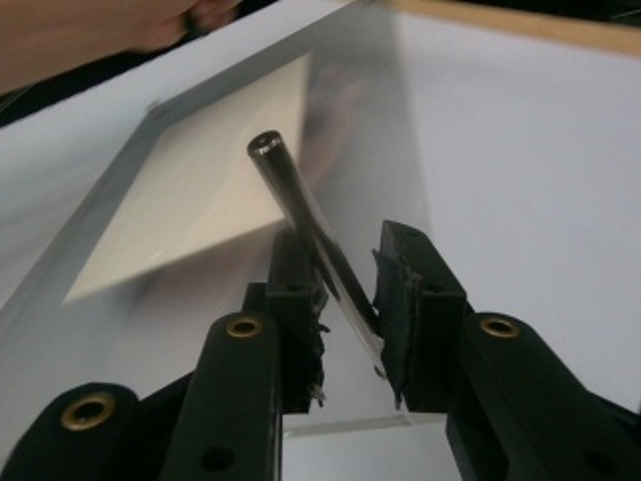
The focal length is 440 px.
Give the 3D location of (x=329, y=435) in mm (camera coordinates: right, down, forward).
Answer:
(4, 82, 183)

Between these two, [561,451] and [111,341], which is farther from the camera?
[111,341]

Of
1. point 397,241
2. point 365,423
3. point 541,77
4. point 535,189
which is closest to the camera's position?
point 397,241

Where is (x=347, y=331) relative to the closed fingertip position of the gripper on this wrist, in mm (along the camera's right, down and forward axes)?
(9, 38, 103)

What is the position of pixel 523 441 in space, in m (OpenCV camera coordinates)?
(0.023, 0.023, 0.050)

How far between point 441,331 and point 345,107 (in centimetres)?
31.6

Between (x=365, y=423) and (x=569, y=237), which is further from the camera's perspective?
(x=569, y=237)

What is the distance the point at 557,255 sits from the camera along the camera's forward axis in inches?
8.88

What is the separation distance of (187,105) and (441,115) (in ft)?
0.798

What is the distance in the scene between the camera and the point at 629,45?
15.27 inches

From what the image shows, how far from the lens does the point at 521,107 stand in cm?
32.0

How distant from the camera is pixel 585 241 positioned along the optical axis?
0.749ft

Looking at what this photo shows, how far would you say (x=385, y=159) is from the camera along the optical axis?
1.001 feet

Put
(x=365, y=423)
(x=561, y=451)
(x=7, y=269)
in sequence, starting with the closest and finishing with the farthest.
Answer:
1. (x=561, y=451)
2. (x=365, y=423)
3. (x=7, y=269)

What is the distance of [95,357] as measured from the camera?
0.231 m

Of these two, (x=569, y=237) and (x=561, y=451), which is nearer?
(x=561, y=451)

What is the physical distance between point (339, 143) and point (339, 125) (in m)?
0.025

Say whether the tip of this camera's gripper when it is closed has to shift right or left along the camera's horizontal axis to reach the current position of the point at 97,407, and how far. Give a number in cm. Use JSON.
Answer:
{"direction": "left", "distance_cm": 3.5}

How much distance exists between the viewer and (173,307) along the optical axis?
0.246 metres

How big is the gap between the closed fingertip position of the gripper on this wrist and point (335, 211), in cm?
16.7

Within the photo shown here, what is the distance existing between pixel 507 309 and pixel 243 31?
47.7 centimetres

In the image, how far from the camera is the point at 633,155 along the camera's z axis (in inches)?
10.48

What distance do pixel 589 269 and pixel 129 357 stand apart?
23.9cm

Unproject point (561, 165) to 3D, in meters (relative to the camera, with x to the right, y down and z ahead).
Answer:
(0.147, -0.046, 0.271)

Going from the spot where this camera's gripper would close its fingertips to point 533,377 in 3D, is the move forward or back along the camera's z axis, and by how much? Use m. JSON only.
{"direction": "back", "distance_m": 0.052}

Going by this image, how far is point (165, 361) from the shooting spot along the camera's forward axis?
0.727 ft

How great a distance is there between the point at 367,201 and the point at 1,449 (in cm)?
23.6
